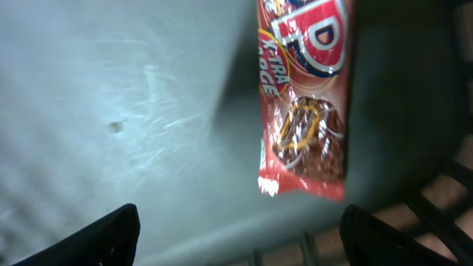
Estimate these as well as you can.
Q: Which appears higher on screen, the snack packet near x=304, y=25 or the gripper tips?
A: the snack packet near x=304, y=25
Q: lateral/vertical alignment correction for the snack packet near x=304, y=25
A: right by 2.9 centimeters / up by 6.9 centimeters
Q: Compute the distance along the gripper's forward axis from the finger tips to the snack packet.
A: 4.1 centimeters
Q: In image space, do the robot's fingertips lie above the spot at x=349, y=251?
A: yes
